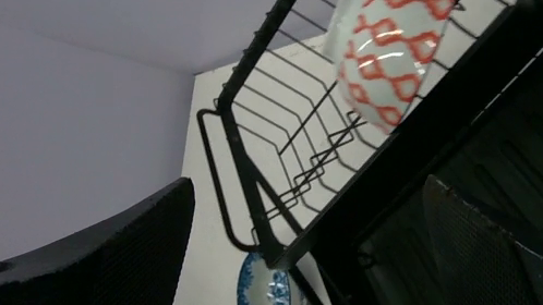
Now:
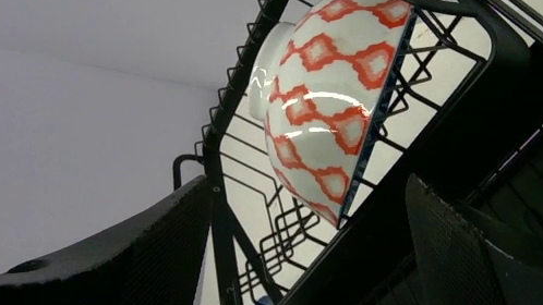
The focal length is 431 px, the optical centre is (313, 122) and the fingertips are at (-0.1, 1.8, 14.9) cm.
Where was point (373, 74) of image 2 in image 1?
[441, 10]
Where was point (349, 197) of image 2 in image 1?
[412, 100]
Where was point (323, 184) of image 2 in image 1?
[397, 89]
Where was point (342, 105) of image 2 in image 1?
[419, 30]
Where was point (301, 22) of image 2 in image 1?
out of view
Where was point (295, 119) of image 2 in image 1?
[381, 42]
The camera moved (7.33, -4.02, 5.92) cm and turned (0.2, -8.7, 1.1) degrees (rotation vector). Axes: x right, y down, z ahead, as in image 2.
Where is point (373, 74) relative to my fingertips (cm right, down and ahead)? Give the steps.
Match in image 1: (441, 10)
Lens distortion: small
Corrected for the turn = (441, 10) rotated by (-0.2, 8.7, -1.1) degrees = (514, 2)
Parallax in x = 514 − 373 = 141 px
Pixels from centre = 514 − 313 = 201 px
Depth = (focal length × move right − pixels from centre × move ahead) / parallax = (431 × 7.33 − 201 × 5.92) / 141 = (3159.23 − 1189.92) / 141 = 1969.31 / 141 = 14.0 cm
Right of the camera = (x − centre x) × depth / focal length = (373 − 313) × 14.0 / 431 = 1.9 cm
Down from the camera = (y − centre y) × depth / focal length = (74 − 122) × 14.0 / 431 = -1.6 cm
Offset = (right, down, depth) − fingertips = (1.9, -1.6, 14.0) − (-0.1, 1.8, 14.9) = (2.0, -3.4, -0.9) cm
Between the fingers? no
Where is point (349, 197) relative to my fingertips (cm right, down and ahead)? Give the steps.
Match in image 1: (412, 100)
Lens distortion: small
Corrected for the turn = (412, 100) rotated by (-0.2, 8.7, -1.1) degrees = (483, 98)
Parallax in x = 483 − 349 = 134 px
Pixels from centre = 483 − 313 = 170 px
Depth = (focal length × move right − pixels from centre × move ahead) / parallax = (431 × 7.33 − 170 × 5.92) / 134 = (3159.23 − 1006.4) / 134 = 2152.83 / 134 = 16.1 cm
Right of the camera = (x − centre x) × depth / focal length = (349 − 313) × 16.1 / 431 = 1.3 cm
Down from the camera = (y − centre y) × depth / focal length = (197 − 122) × 16.1 / 431 = 2.8 cm
Offset = (right, down, depth) − fingertips = (1.3, 2.8, 16.1) − (-0.1, 1.8, 14.9) = (1.4, 1.0, 1.2) cm
Between the fingers? maybe
